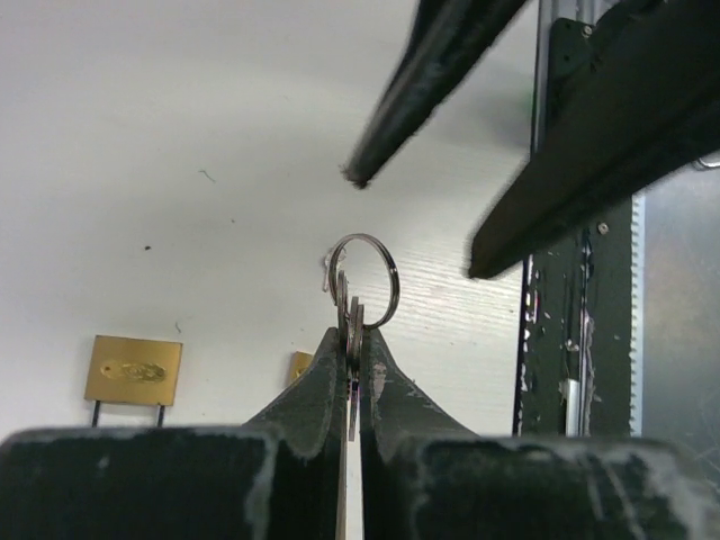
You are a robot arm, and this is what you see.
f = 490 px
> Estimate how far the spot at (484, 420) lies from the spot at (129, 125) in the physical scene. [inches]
16.3 in.
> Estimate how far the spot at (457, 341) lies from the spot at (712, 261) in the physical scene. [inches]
11.9 in.
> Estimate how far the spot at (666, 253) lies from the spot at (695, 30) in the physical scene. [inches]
19.7 in.
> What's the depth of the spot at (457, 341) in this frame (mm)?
450 mm.
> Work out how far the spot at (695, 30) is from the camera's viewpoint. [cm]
7.9 cm.
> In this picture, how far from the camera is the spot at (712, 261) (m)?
0.512 m.
